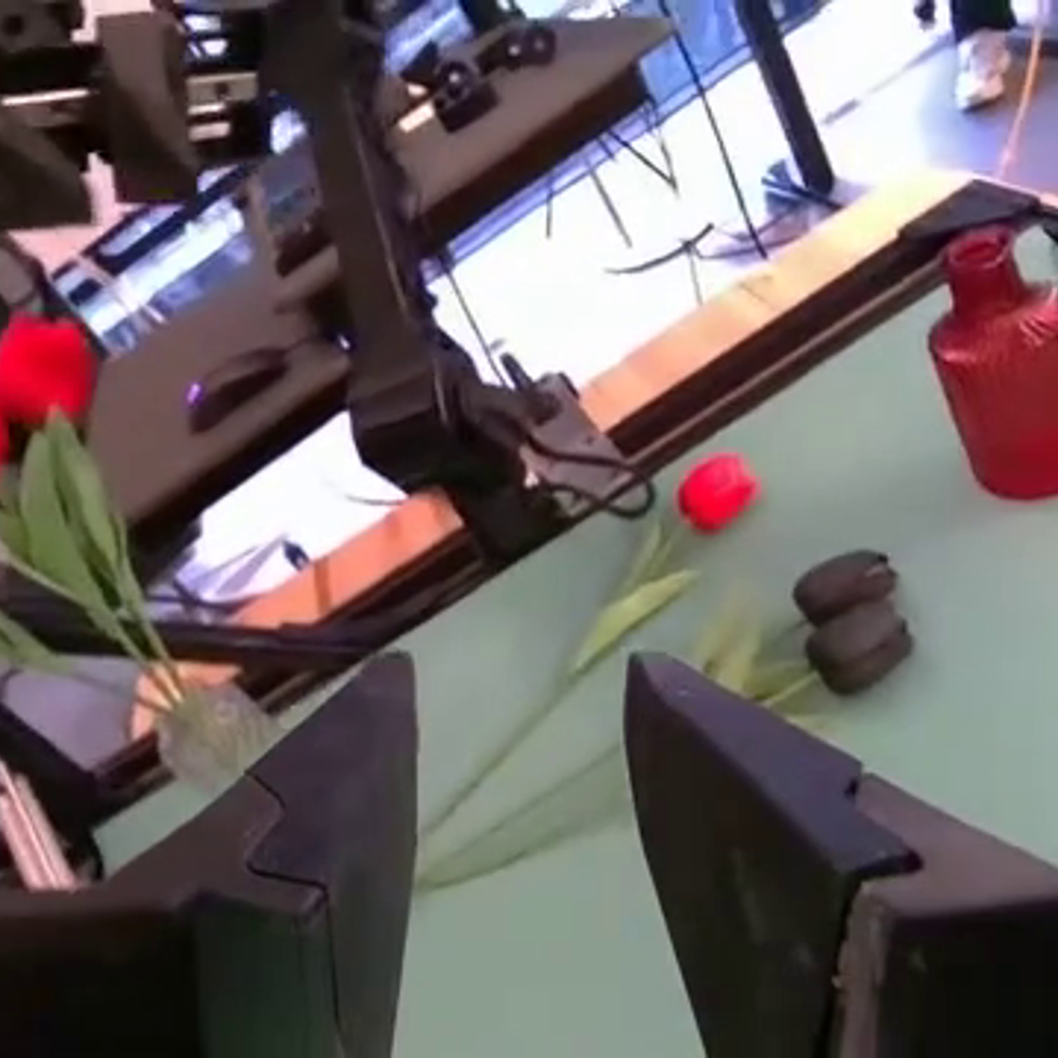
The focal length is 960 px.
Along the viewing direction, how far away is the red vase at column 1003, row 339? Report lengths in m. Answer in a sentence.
The red vase at column 1003, row 339 appears at a camera distance of 0.411 metres.

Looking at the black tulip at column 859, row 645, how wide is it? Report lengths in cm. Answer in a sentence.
The true width of the black tulip at column 859, row 645 is 4.4 centimetres.

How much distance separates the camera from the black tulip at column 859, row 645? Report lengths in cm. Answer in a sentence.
From the lens, the black tulip at column 859, row 645 is about 42.1 centimetres away.

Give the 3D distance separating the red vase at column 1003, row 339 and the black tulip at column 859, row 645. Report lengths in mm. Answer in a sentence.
Going straight from the red vase at column 1003, row 339 to the black tulip at column 859, row 645 covers 147 millimetres.

